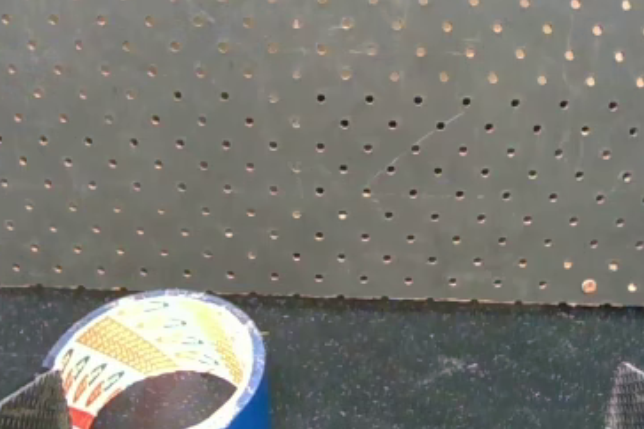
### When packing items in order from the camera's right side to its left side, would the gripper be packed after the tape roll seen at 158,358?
No.

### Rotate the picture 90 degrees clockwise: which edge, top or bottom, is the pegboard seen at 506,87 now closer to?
Bottom.

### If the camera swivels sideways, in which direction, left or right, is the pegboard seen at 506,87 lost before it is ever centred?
Left.

